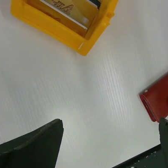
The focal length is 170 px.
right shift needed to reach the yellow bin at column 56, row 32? nope
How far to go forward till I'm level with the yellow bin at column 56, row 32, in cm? ~15.4 cm
